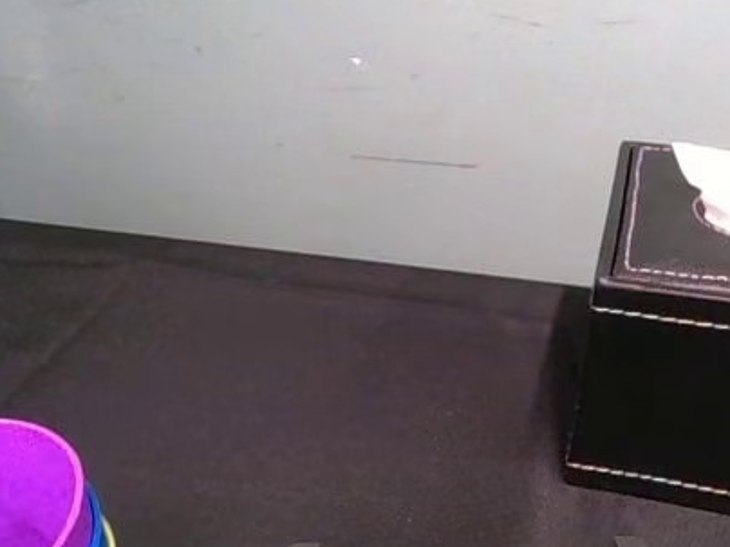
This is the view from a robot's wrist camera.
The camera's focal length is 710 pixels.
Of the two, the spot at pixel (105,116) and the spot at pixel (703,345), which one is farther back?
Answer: Looks like the spot at pixel (105,116).
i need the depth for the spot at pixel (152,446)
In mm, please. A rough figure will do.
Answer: Depth: 308 millimeters.
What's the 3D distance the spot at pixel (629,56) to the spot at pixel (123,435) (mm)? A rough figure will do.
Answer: roughly 467 millimeters
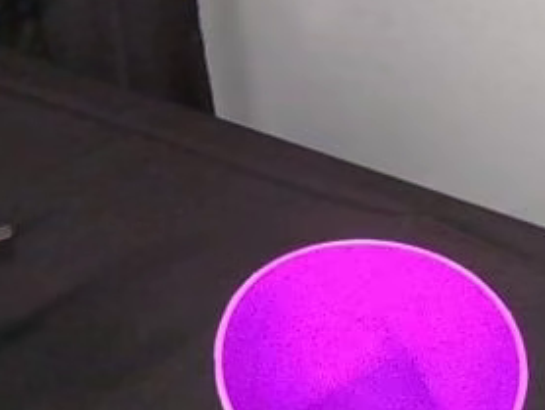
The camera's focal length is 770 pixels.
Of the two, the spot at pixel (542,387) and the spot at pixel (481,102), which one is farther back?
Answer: Looks like the spot at pixel (481,102).
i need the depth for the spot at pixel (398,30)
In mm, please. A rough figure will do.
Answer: Depth: 816 millimeters.
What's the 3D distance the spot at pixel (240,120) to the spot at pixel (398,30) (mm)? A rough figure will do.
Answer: roughly 315 millimeters
